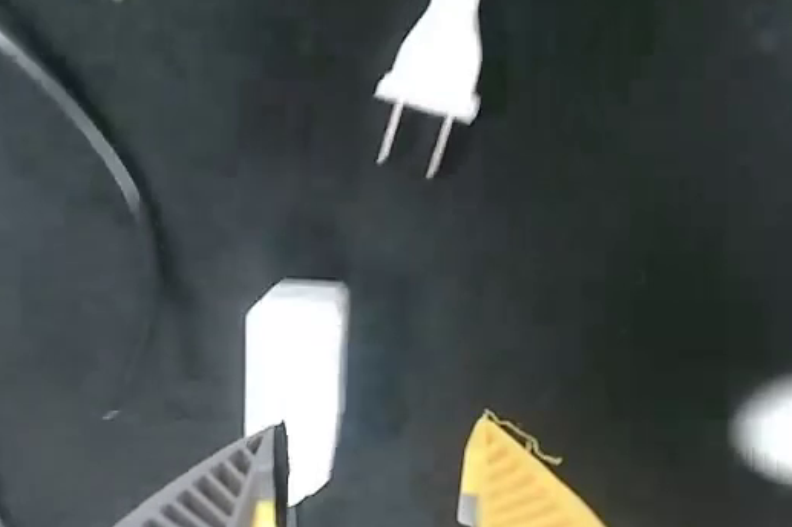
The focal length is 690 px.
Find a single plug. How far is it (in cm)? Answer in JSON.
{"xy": [432, 74], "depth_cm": 18.0}
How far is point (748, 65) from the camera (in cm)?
17.0
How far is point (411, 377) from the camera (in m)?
0.203
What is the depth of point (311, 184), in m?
0.194
